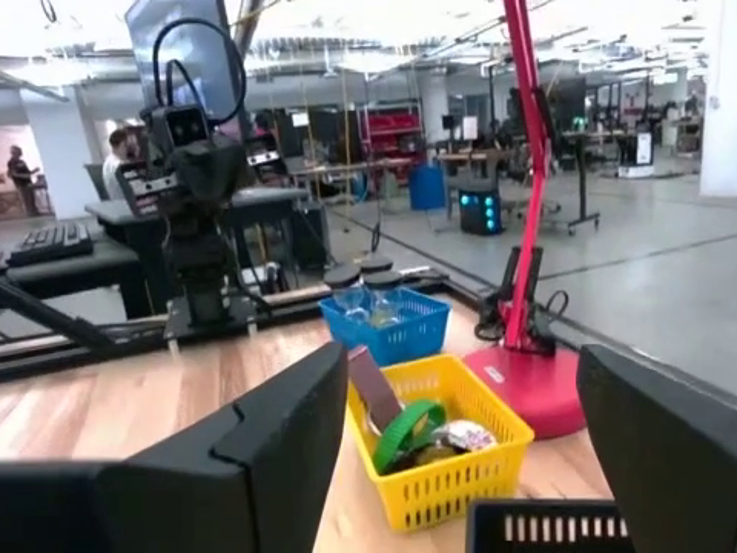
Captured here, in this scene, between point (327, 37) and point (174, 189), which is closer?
point (174, 189)

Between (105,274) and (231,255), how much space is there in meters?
0.541

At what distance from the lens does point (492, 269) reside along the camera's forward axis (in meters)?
3.695

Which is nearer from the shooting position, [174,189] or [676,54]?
[174,189]

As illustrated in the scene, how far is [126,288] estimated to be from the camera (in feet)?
3.808

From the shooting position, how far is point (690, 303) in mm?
2719

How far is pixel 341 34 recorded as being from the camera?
4.804m

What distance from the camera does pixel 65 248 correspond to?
45.91 inches

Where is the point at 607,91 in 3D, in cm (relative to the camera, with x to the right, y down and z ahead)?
(258.3, -200.2, 515.0)

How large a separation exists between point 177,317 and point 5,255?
0.584 metres

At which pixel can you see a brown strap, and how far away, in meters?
(372, 390), 0.425 meters

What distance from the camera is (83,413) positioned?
566 mm

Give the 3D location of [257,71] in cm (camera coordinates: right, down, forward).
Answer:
(-102.1, -191.0, 476.0)

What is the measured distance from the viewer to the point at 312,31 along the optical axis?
4.752 metres

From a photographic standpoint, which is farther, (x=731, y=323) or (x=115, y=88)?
(x=115, y=88)

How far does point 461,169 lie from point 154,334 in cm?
495.8

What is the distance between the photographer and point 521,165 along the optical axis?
5258 millimetres

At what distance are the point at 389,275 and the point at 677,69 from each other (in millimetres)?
6071
